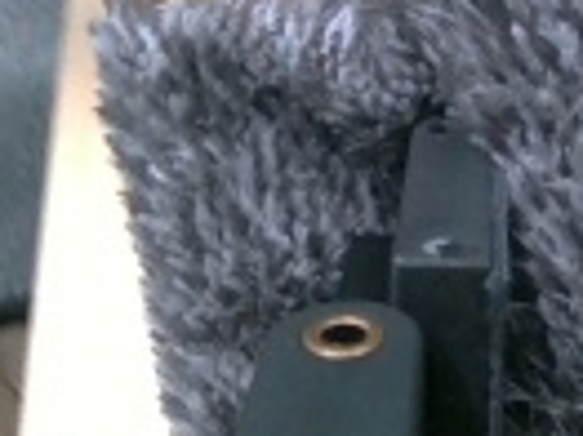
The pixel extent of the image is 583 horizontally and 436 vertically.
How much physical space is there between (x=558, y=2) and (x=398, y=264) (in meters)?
0.028

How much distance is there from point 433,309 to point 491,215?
10 millimetres

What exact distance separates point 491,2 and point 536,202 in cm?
1.9

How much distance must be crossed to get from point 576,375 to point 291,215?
32mm

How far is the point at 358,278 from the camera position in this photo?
8.8 centimetres

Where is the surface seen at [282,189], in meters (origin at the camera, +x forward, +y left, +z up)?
(0.097, 0.000, 0.003)

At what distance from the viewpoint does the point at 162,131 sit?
3.78 inches

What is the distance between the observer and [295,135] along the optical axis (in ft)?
0.311

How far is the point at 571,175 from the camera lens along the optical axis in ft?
0.279

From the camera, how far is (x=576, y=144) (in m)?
0.085

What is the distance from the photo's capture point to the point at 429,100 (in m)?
0.092

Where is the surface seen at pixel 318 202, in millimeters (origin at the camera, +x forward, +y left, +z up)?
(97, -3, 2)

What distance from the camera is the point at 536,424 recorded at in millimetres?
92

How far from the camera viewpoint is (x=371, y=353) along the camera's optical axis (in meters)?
0.071

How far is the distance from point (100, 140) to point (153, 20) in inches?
9.22

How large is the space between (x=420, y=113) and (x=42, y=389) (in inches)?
7.57

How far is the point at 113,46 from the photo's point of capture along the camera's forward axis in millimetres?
96

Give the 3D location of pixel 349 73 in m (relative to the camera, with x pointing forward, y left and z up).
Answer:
(0.090, -0.006, 0.014)
